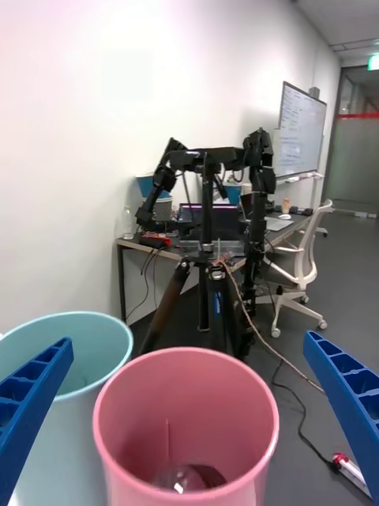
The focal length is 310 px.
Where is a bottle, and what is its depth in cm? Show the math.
Position in the image: (125, 224)
Edge pixels: (125, 205), (125, 239)
Size in pixels = 239 − 205 = 34 px
Real size ≈ 20.7 cm
Distance = focal length × real size ÷ size in pixels = 310 × 20.7 ÷ 34 = 188.7 cm
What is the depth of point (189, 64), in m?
2.159
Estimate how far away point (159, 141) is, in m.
2.075
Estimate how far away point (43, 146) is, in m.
1.440
